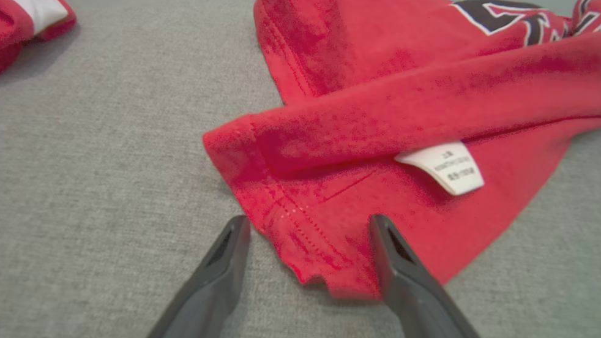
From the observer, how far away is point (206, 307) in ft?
0.23

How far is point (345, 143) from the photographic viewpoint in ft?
0.37

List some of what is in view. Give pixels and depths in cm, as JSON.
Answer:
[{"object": "white label", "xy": [447, 166], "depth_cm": 10.8}]

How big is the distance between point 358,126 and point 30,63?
7.65 inches

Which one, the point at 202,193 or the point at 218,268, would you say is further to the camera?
the point at 202,193

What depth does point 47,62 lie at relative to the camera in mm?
179

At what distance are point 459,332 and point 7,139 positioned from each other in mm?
189

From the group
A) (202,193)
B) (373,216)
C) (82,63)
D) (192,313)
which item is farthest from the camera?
(82,63)

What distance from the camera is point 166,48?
0.20m

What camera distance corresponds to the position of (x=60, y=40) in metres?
0.20

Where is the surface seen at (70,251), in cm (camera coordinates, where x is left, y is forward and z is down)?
(8.0, 10.6, 2.9)

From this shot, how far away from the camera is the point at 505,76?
0.406 ft

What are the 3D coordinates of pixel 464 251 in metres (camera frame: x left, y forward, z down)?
(-0.060, 0.105, 0.030)

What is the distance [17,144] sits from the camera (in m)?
0.14

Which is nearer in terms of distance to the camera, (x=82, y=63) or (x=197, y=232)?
(x=197, y=232)

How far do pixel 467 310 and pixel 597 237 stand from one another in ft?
0.25

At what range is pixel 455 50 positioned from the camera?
0.14 metres

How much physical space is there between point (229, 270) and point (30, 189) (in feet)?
0.33
